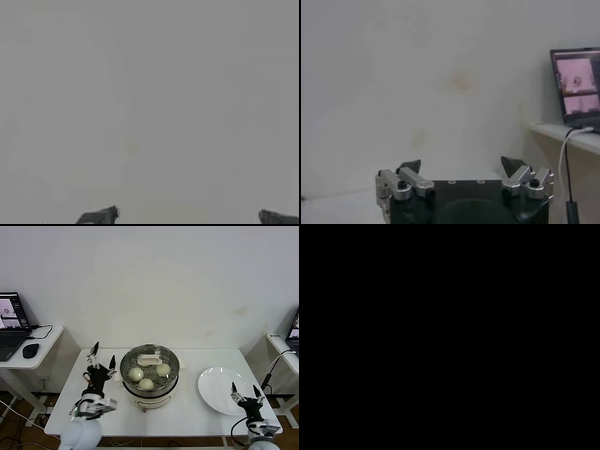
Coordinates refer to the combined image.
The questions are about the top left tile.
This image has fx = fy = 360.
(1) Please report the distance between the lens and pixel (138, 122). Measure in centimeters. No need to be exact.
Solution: 63 centimeters
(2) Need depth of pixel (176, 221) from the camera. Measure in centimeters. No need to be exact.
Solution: 62 centimeters
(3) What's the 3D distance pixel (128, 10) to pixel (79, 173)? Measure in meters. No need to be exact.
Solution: 0.29 meters
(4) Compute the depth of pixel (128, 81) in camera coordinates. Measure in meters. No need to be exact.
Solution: 0.62 meters
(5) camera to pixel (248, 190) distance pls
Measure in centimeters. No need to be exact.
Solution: 60 centimeters
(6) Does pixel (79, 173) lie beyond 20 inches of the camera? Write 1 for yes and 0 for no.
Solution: 1
